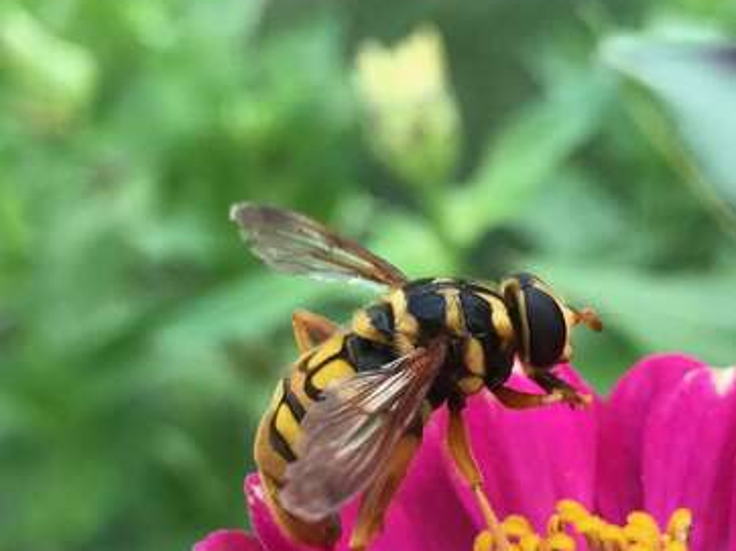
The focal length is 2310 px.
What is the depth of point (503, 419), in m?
0.123
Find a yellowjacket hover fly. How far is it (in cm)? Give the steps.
Pixel: (389, 379)
Edge pixels: (271, 505), (511, 277)
Span in pixels = sqrt((511 - 271)^2 + (505 - 277)^2) = 331 px
True span: about 1.6 cm
Distance = focal length * true span / span in pixels = 2310 * 1.6 / 331 = 11.2 cm
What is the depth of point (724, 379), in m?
0.115
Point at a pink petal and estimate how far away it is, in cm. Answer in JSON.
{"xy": [702, 452], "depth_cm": 11.6}
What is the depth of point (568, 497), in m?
0.118
